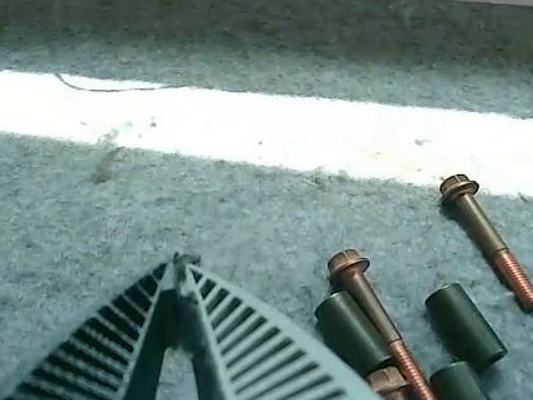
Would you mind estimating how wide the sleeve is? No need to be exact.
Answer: 2 centimetres
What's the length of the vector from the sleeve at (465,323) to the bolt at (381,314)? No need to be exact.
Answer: 3 centimetres
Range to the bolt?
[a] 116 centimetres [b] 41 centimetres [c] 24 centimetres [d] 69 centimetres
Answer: [c] 24 centimetres
